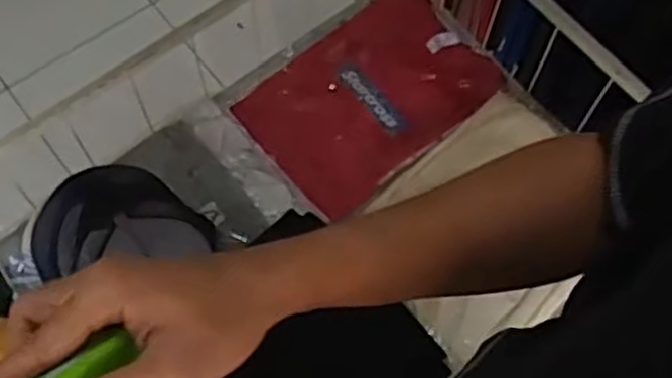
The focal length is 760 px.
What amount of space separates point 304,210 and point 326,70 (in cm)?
24.3

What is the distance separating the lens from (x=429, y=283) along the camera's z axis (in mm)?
435

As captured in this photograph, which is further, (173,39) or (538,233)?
(173,39)

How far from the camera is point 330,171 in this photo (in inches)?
44.42

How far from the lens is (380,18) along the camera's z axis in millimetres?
1231

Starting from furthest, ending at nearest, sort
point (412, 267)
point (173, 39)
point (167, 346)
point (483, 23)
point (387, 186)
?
point (483, 23) > point (387, 186) > point (173, 39) > point (412, 267) > point (167, 346)

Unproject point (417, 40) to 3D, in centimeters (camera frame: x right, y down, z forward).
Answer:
(12.7, -23.0, 122.0)

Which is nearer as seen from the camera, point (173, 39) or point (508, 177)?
point (508, 177)

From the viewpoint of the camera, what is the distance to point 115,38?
1.837 m

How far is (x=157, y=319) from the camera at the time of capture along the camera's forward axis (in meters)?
0.353

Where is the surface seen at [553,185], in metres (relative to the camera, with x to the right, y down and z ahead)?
(0.123, -0.001, 0.436)

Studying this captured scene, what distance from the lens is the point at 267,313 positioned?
0.378 metres

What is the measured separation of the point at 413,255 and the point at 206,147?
72.7 centimetres

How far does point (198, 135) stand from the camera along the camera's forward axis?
1106mm

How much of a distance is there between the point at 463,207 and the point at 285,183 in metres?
0.685

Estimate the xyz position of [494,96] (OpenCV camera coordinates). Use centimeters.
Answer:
(23.4, -13.6, 115.4)

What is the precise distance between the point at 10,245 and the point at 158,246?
26.2 centimetres

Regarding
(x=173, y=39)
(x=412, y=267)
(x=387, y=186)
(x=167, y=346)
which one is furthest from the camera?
(x=387, y=186)

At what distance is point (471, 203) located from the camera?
1.419 ft

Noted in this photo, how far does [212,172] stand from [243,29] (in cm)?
79.0

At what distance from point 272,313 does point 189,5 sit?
1.679 metres

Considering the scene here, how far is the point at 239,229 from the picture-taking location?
3.504 feet

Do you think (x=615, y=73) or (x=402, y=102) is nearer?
(x=615, y=73)
